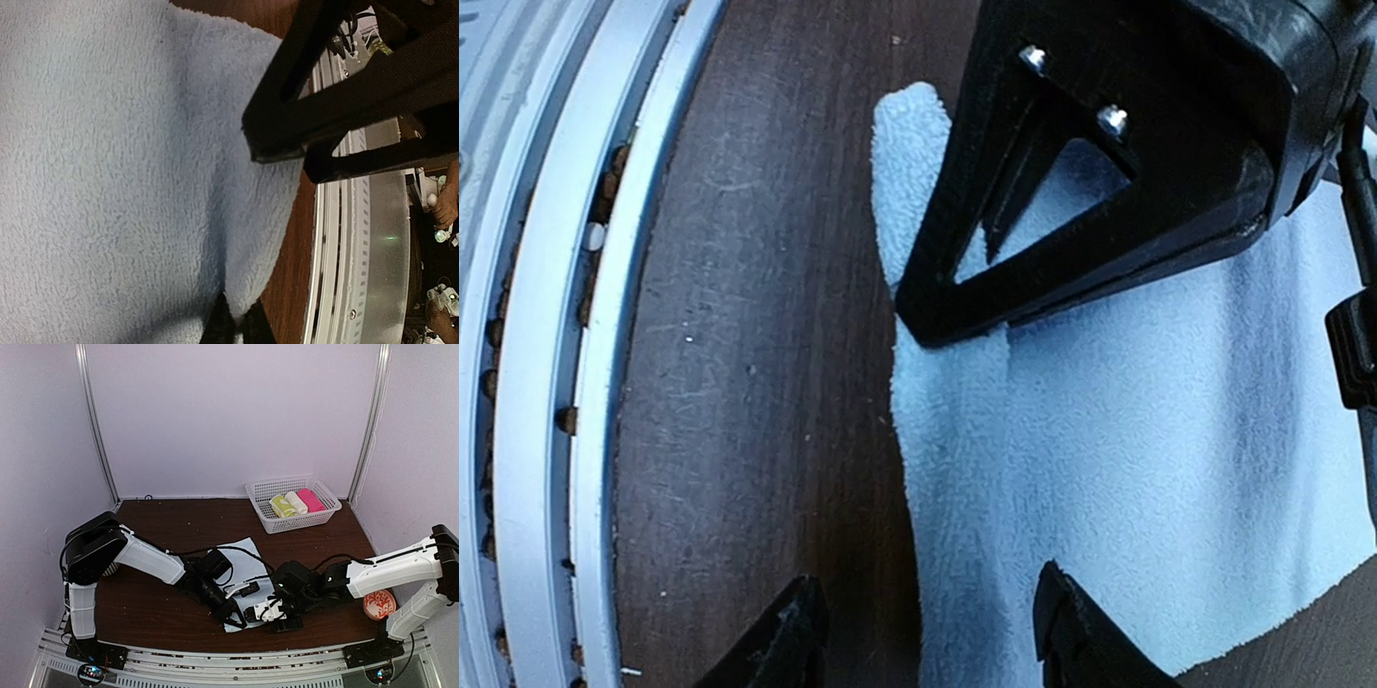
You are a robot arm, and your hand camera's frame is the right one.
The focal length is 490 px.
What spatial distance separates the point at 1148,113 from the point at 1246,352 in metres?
0.11

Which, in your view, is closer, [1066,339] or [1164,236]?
[1164,236]

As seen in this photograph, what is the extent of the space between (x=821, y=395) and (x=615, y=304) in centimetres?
6.1

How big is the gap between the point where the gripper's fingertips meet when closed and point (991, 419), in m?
0.04

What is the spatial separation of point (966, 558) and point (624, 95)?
0.16 meters

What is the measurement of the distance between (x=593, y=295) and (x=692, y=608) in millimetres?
90

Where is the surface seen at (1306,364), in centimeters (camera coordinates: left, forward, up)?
(-14.5, 14.6, -0.9)

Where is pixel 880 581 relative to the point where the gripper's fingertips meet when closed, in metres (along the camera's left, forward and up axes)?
(0.014, 0.028, -0.010)

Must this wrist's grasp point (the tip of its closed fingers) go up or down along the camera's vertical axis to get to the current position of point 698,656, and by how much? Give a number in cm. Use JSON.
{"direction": "down", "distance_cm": 3.6}

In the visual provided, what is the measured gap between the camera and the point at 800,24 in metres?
0.12

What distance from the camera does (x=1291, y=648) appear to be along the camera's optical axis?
5.97 inches

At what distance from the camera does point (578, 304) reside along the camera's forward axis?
0.358 ft

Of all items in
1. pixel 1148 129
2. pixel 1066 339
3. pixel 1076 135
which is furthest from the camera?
pixel 1066 339

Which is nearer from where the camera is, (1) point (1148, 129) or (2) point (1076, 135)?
(1) point (1148, 129)

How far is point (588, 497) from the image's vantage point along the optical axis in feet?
0.35

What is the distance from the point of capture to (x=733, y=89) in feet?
0.39

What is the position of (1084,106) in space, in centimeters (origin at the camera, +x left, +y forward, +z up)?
(-2.7, 7.2, 3.9)

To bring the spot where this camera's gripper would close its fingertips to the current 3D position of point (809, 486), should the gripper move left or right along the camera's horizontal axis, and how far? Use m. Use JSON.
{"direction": "left", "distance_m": 0.031}

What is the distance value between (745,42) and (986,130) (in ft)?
0.29

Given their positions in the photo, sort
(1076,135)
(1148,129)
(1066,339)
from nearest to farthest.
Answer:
(1148,129) → (1076,135) → (1066,339)

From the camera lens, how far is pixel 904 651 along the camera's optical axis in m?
0.12

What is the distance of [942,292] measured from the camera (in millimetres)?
103

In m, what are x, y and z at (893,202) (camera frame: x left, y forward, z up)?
(0.007, 0.111, 0.033)

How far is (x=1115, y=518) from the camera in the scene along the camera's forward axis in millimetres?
124

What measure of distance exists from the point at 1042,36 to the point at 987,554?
11.1cm

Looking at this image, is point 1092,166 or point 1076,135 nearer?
point 1076,135

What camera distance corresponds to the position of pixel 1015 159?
0.10 m
